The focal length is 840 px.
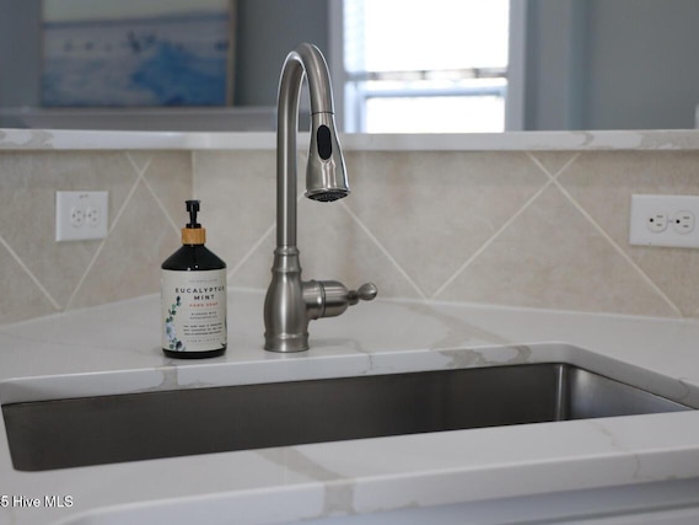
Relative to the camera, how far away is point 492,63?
3.30m

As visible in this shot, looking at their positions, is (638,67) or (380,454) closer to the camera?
(380,454)

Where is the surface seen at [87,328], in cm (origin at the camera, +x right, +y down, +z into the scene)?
(-37, 9, 119)

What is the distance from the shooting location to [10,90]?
4162 millimetres

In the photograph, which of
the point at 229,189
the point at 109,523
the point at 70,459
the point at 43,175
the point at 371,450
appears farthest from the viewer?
the point at 229,189

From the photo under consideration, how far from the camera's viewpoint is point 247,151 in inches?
57.0

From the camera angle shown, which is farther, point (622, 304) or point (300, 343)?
point (622, 304)

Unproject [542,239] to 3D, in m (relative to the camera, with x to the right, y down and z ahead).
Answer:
(0.30, -0.04, 1.32)

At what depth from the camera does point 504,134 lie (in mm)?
1296

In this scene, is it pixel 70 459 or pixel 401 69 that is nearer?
pixel 70 459

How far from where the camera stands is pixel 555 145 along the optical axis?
127 centimetres

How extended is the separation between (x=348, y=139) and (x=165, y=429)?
593 millimetres

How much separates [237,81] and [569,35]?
1458 mm

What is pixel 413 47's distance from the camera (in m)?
3.41

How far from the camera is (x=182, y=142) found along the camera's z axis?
1460mm

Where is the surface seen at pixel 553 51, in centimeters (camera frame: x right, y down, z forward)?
(76, -79, 314)

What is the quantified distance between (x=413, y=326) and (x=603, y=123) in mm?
2245

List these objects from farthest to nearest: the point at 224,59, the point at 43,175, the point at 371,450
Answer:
the point at 224,59
the point at 43,175
the point at 371,450

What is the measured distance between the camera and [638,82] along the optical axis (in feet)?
10.3

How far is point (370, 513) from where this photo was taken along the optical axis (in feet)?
2.15

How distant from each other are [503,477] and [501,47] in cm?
284

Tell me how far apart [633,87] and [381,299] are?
2.12m

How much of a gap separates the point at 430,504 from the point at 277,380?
381 mm
